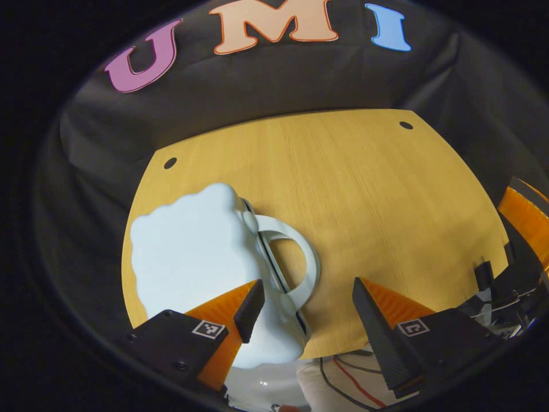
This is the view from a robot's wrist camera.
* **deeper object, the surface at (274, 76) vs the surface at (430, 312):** The surface at (274, 76)
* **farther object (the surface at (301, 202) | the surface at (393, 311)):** The surface at (301, 202)
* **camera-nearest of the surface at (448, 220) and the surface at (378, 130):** The surface at (448, 220)
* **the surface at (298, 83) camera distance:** 43.2 cm
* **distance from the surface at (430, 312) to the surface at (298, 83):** 61.5 cm
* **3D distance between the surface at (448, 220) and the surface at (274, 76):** 62.4 cm
